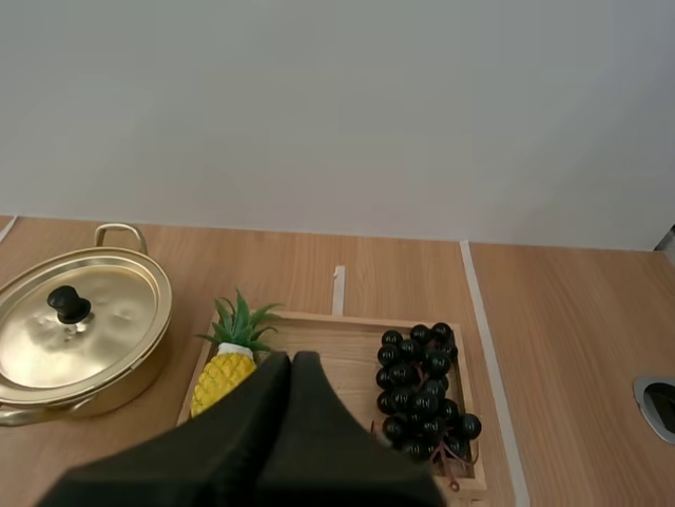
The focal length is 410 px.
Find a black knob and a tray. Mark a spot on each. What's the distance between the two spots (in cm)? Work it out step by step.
Black knob: pixel (71, 306), depth ≈ 34.8 cm
Tray: pixel (345, 342), depth ≈ 42.7 cm
Offset in the image plane ≈ 24.1 cm
Depth offset = 42.7 - 34.8 = 7.9 cm
Straight-line distance = √(offset in the image plane² + depth offset²) = √(24.1² + 7.9²) = 25.4 cm
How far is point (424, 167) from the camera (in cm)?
47.1
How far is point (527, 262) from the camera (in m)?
0.53
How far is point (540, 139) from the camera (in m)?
0.44
